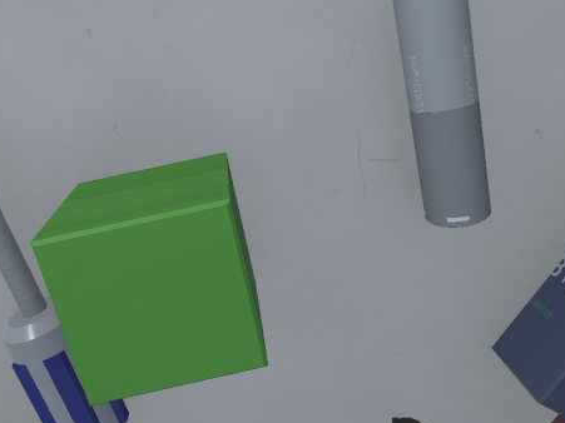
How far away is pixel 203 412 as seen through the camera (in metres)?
0.183

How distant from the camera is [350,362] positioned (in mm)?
183

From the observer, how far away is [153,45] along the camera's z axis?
140 millimetres

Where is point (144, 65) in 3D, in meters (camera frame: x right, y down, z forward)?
(-0.038, -0.040, 0.142)

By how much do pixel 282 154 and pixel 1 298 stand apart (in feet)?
0.313

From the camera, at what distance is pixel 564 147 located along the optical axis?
16.5 cm

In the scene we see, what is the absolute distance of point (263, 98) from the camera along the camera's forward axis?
149 mm

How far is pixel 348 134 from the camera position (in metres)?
0.155

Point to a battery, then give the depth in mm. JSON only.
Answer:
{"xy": [444, 101], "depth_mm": 137}

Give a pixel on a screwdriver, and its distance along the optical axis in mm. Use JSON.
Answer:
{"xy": [36, 314], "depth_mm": 148}

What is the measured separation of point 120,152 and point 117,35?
0.032 metres

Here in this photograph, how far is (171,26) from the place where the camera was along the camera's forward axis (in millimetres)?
139

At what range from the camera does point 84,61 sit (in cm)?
13.9

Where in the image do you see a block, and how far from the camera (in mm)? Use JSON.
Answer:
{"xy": [153, 279], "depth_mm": 117}

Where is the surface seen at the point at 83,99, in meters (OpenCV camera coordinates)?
(-0.055, -0.031, 0.143)
